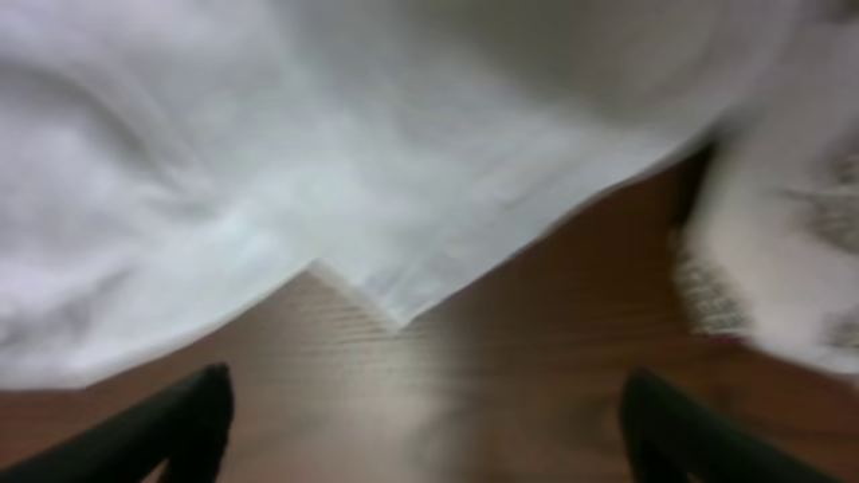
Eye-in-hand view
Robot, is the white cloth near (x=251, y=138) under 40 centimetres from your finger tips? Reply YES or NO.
YES.
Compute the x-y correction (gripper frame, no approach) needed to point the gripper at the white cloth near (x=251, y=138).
Left 8.1 centimetres / up 3.0 centimetres.
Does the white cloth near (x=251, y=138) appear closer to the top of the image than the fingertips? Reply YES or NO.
YES.
